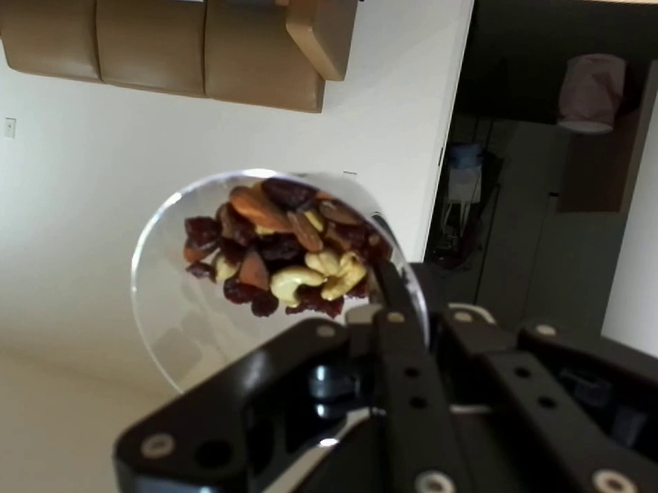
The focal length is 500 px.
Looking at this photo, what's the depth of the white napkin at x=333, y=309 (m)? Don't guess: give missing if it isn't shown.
missing
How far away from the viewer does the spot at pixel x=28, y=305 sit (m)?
2.53
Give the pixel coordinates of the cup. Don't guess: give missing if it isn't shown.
x=175, y=329
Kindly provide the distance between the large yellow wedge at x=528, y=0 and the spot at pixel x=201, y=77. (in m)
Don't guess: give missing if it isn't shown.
missing
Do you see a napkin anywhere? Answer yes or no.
No
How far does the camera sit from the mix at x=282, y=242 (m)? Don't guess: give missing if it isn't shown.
0.17
